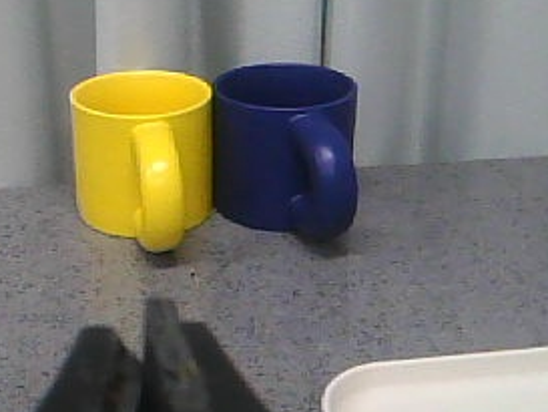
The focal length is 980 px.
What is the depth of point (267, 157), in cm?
58.0
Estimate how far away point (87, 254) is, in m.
0.586
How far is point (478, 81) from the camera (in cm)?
67.8
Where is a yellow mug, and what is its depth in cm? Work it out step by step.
Position in the image: (143, 121)
Opposite edges: (75, 160), (209, 160)
Size in the image = 209 - 75 = 134 px
Real size: about 8.3 cm
Distance = focal length * real size / size in the image = 980 * 8.3 / 134 = 60.7 cm
